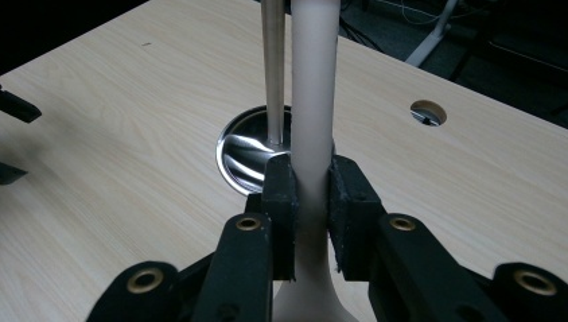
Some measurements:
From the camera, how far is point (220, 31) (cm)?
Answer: approximately 59cm
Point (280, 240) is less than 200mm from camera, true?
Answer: yes
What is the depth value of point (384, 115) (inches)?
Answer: approximately 17in
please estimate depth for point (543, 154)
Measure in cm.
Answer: approximately 38cm
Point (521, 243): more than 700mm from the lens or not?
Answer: no
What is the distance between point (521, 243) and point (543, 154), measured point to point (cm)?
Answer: approximately 15cm
